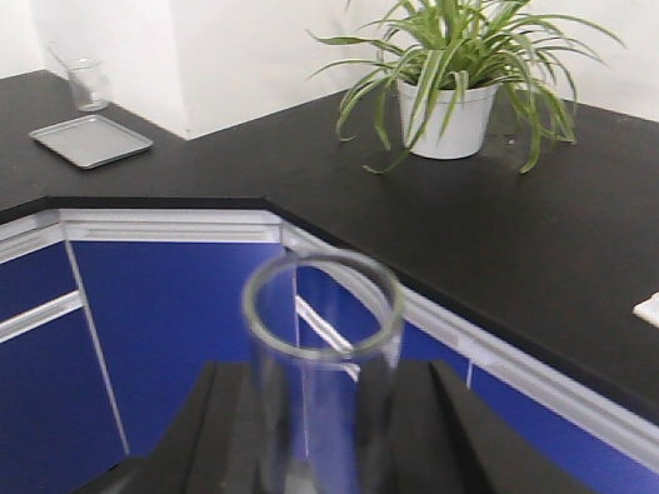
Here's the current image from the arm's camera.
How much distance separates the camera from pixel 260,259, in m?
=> 1.048 metres
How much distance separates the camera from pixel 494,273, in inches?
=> 30.9 inches
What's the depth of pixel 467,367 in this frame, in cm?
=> 80.5 centimetres
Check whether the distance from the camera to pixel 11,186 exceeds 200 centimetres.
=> no
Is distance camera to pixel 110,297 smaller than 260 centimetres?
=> yes
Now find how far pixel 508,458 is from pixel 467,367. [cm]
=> 74.5 centimetres
